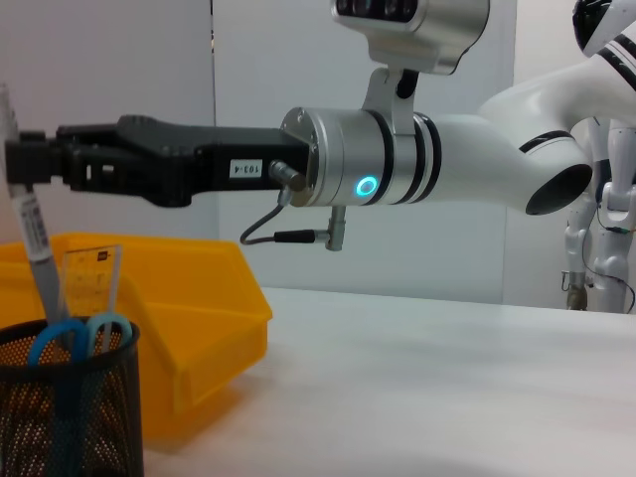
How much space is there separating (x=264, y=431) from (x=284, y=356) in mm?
157

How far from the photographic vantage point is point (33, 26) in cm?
54.6

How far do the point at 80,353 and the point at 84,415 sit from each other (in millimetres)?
30

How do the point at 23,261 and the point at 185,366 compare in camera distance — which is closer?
the point at 185,366

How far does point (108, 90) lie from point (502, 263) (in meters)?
0.508

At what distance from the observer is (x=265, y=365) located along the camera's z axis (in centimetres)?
56.3

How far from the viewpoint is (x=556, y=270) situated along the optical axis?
2361mm

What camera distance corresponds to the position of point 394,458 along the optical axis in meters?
0.394

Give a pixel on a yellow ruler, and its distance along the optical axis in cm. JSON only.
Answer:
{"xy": [91, 280], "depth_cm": 28.5}

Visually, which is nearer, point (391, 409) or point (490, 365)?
point (391, 409)

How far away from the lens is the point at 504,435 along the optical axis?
1.393 feet

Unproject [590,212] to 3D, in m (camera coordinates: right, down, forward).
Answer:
(0.952, -0.099, 2.081)

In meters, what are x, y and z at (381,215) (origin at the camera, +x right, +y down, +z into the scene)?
(0.094, -0.035, 0.809)

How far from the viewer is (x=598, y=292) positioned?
6.631 ft

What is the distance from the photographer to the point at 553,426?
17.25 inches

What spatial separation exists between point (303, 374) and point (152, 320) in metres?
0.189

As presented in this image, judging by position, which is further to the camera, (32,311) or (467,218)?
(467,218)

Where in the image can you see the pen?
[32,243]

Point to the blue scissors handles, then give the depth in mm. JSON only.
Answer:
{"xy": [78, 332], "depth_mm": 289}

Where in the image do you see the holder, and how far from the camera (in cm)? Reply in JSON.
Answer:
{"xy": [69, 407], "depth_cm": 28.9}

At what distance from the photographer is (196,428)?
1.439 ft
